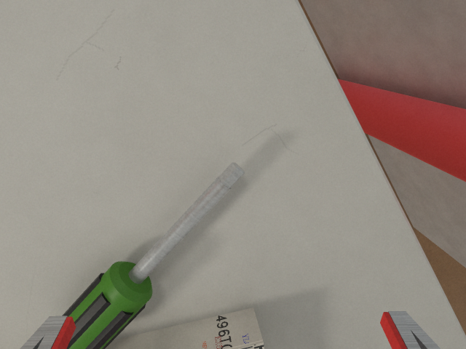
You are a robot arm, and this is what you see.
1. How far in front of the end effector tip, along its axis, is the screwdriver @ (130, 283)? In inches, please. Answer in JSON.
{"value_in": 2.1}
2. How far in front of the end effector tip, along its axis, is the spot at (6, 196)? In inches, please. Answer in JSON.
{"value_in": 2.7}
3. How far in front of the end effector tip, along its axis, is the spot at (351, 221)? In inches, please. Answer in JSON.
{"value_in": 3.6}
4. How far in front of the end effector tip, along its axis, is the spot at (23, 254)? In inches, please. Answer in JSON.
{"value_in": 2.6}
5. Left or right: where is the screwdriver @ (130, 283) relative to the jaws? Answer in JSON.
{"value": "left"}
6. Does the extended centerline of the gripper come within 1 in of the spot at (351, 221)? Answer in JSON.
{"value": false}
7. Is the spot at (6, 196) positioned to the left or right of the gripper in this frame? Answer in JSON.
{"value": "left"}
